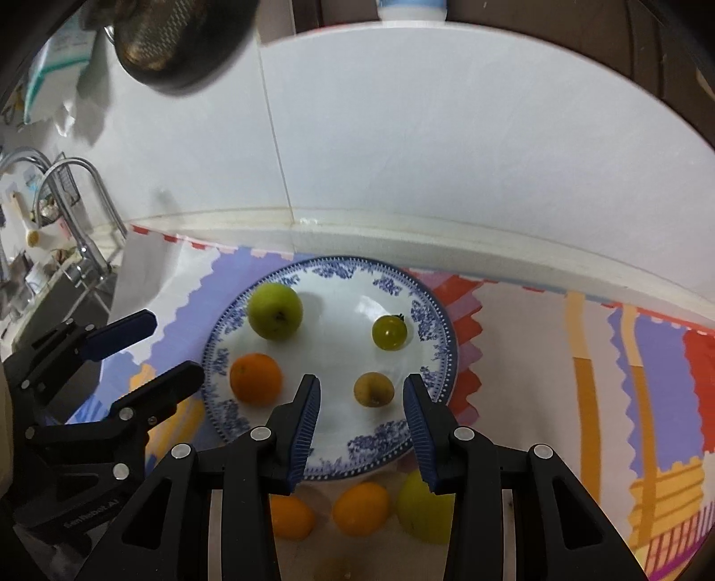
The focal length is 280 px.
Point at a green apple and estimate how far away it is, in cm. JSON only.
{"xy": [273, 311], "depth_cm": 21.5}
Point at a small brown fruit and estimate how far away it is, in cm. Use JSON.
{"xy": [374, 389], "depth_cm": 17.3}
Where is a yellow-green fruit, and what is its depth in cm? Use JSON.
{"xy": [423, 515], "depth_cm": 11.0}
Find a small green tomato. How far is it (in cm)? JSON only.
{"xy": [389, 331], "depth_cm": 21.2}
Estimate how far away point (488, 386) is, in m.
0.196
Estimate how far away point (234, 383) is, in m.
0.183
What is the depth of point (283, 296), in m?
0.218
